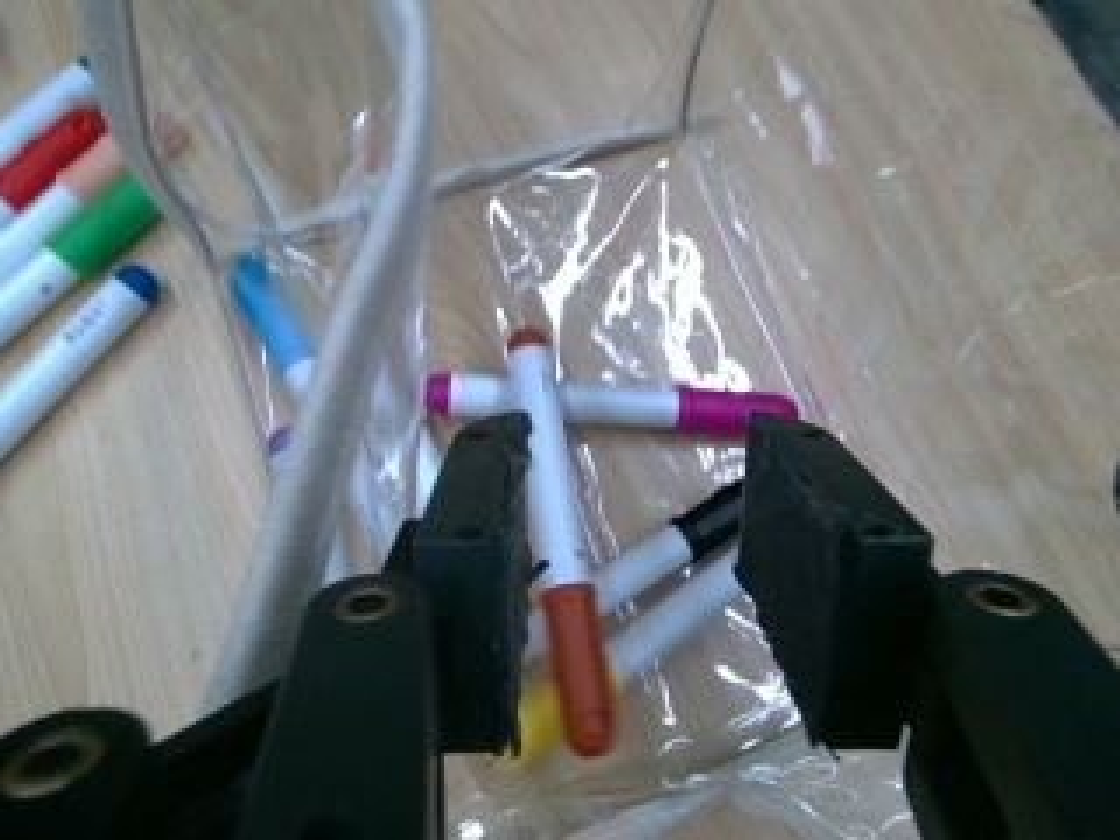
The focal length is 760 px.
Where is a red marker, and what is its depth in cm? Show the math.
Pixel: (572, 603)
Edge pixels: (521, 330), (595, 754)
Span in the image = sqrt((595 - 521)^2 + (754 - 330)^2) = 430 px
True span: about 14.6 cm
Distance from the camera = focal length * true span / span in the image = 760 * 14.6 / 430 = 25.8 cm
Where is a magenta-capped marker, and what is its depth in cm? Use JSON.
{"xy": [463, 393], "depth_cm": 26.3}
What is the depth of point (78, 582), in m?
0.248
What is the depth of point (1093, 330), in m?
0.317
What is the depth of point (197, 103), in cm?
30.0
